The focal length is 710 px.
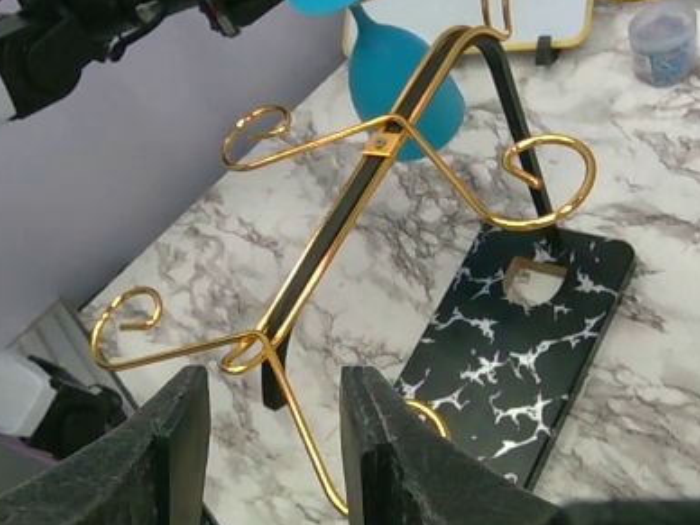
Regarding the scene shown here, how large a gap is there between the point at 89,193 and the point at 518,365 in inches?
21.94

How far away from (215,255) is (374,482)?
763 mm

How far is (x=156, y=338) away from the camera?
0.793 meters

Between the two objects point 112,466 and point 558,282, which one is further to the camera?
point 558,282

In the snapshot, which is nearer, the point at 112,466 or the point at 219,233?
the point at 112,466

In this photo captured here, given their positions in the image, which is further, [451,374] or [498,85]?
[451,374]

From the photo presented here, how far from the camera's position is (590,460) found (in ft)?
1.760

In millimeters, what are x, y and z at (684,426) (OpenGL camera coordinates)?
(244, -120, -525)

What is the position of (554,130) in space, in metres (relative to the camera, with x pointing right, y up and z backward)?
(0.207, 0.133, -0.738)

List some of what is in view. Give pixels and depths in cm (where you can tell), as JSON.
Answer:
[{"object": "glass", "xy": [405, 69]}, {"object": "rack", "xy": [377, 150], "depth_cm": 40.0}]

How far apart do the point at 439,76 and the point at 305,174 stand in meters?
0.443

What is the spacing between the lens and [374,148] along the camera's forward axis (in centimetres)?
40.2

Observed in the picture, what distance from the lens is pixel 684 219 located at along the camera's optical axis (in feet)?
2.045

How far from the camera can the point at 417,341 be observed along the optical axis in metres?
0.632

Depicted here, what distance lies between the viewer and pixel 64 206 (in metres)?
0.843

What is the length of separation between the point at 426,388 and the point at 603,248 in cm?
19.1

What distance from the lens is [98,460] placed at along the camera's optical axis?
0.090 meters

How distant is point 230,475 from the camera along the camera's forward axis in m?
0.650
